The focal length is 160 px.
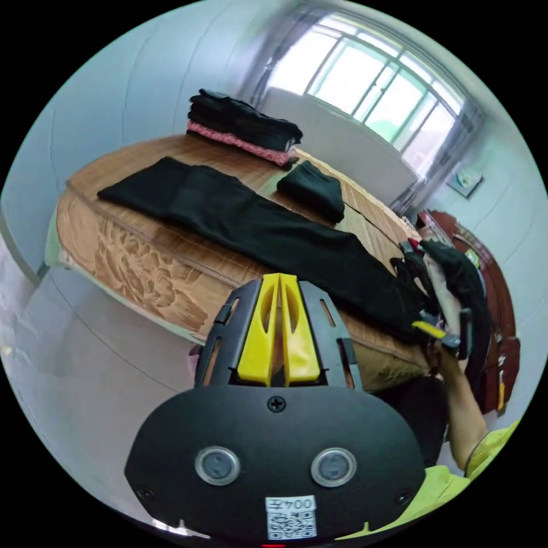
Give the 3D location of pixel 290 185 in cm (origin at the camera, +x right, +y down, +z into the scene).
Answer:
(5.4, -32.8, 51.0)

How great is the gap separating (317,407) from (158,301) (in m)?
0.336

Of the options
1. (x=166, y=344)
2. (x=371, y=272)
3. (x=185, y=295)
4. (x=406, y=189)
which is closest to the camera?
(x=185, y=295)

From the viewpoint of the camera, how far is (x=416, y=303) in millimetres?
499

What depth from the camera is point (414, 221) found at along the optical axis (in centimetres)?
186.0

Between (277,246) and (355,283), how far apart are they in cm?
21.7

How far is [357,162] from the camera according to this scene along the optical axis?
1.794 metres

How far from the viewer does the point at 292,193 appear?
52.9cm

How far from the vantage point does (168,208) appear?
11.00 inches

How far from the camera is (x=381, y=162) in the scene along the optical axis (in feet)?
5.525

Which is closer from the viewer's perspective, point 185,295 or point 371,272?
point 185,295

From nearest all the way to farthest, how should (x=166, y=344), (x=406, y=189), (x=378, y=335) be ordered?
1. (x=378, y=335)
2. (x=166, y=344)
3. (x=406, y=189)

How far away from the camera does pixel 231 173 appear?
0.493 metres

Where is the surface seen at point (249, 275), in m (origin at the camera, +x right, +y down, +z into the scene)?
(-0.047, -0.007, 0.288)

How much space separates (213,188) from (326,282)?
36.7 cm

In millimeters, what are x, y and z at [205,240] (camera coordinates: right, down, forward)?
(-137, -75, 291)

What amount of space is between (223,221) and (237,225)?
33 millimetres

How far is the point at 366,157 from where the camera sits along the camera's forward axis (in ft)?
5.554

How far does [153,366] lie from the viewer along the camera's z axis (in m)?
0.525

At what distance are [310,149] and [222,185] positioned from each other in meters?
2.214

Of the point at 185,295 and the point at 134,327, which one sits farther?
the point at 134,327

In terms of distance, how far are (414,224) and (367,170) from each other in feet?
3.479

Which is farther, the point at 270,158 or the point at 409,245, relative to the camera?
the point at 409,245
